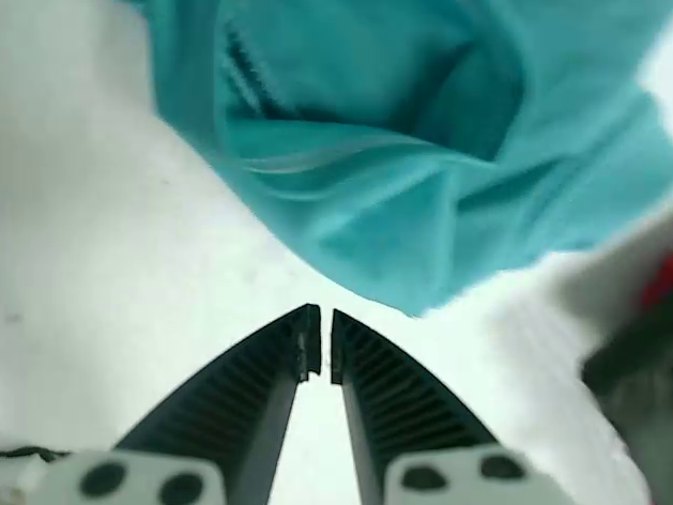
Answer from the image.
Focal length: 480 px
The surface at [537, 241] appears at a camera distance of 7.0 inches.
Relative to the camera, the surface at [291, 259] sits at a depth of 7.3 inches.
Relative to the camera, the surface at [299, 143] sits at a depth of 6.2 inches.
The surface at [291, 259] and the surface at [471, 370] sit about 3.5 inches from each other.
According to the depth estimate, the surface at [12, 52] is 6.3 inches from the camera.
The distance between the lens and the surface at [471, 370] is 8.0 inches.
